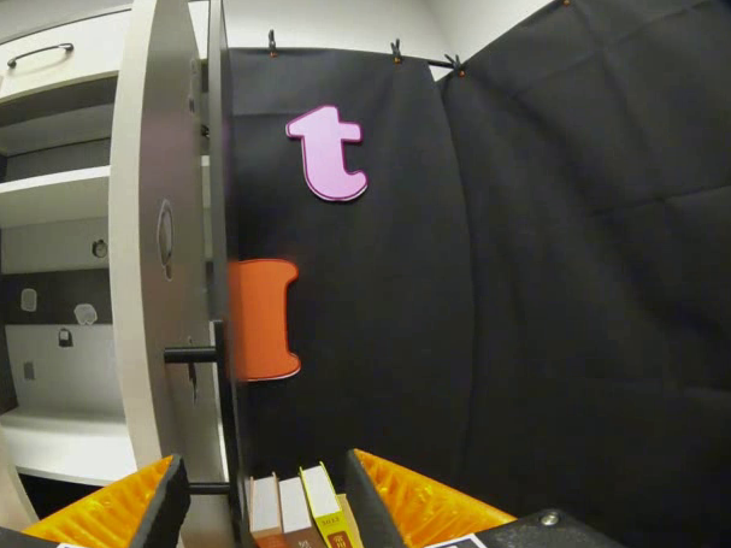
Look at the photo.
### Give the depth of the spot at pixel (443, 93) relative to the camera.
1016 millimeters

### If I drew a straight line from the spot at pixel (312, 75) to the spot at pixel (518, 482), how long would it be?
1226 millimeters

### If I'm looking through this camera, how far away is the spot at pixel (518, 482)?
738 millimeters

